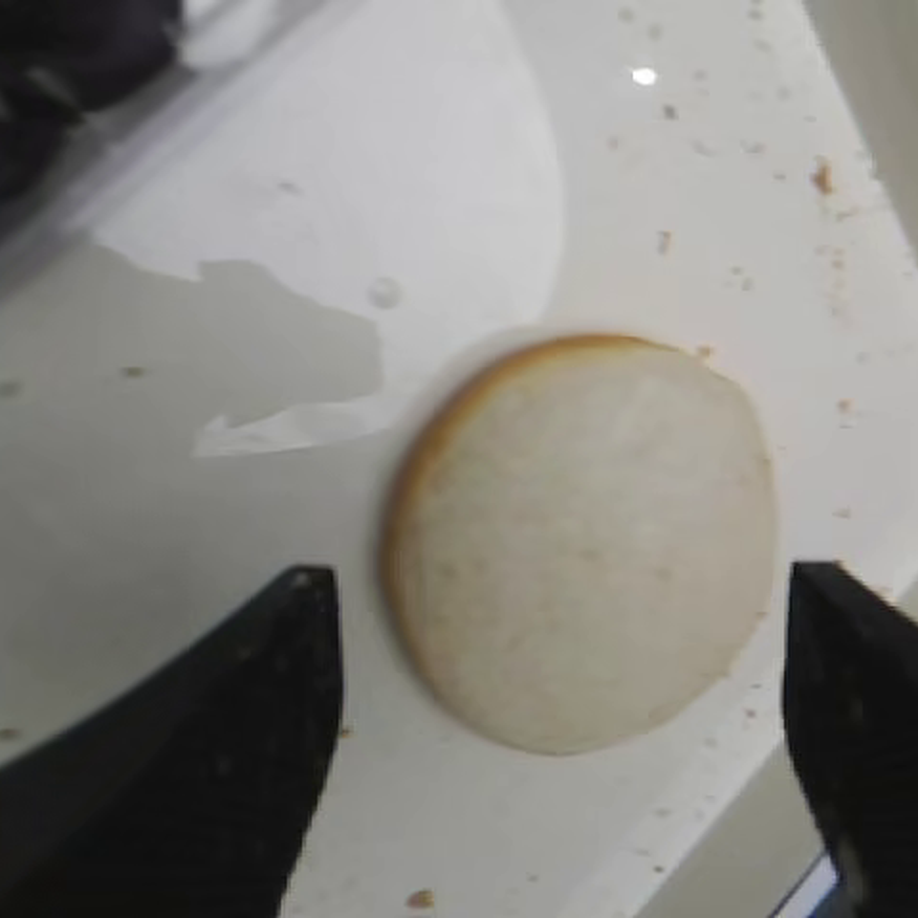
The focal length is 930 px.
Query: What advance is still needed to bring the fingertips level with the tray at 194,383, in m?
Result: 0.050 metres from the fingertips.
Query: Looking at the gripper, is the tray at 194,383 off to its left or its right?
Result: Going by the photo, left.
